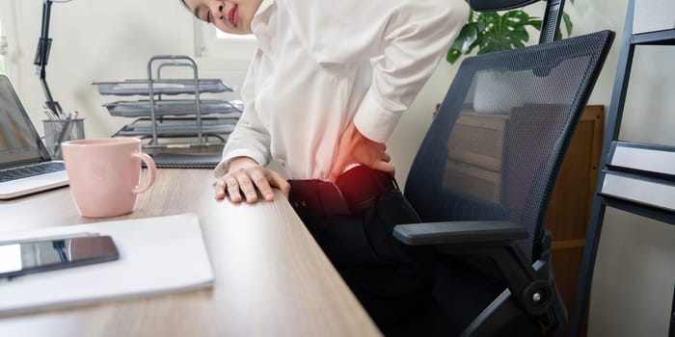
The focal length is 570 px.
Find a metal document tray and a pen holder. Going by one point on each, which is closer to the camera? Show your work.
Metal document tray: pixel (161, 87), depth ≈ 154.3 cm
Pen holder: pixel (61, 134), depth ≈ 139.5 cm
Comparison: 139.5 < 154.3
Closer to the camera: pen holder
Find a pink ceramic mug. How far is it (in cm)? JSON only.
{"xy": [106, 174], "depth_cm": 81.3}
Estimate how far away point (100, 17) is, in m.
1.710
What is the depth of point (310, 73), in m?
1.104
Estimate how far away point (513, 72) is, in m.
1.073
